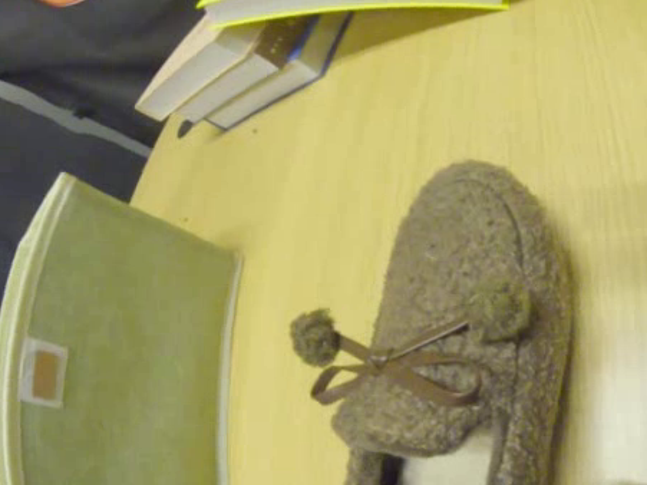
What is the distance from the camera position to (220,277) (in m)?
0.369

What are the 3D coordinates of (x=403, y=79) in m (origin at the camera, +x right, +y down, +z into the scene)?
(0.053, -0.155, 0.366)

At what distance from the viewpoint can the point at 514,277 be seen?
0.492 feet

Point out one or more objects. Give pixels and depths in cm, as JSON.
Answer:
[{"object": "storage box", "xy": [121, 395], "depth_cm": 27.8}]

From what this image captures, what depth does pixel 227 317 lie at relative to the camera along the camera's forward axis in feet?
1.190

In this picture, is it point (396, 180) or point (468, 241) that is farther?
point (396, 180)

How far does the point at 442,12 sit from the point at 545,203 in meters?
0.303

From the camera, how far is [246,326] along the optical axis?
350 millimetres

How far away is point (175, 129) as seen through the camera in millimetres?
790

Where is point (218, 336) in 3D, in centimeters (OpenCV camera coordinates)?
(-8.3, 7.6, 35.0)

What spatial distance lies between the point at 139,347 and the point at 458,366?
235 millimetres

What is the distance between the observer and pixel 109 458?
0.832 ft

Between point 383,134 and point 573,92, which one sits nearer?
point 573,92

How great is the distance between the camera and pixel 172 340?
0.321 metres

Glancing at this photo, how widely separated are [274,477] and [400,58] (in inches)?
15.31

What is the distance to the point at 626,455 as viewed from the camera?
0.134 metres

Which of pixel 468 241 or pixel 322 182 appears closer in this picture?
pixel 468 241

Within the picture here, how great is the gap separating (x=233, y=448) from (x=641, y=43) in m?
0.421
